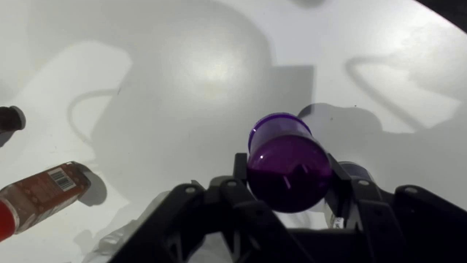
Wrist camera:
Q: Would the purple container make it through a 0.03 m-wide passage?
A: no
Q: The purple container at [288, 175] from the hoof at [10, 118], distance (meters)?
A: 0.377
Q: farther from camera: the hoof or the purple container?
A: hoof
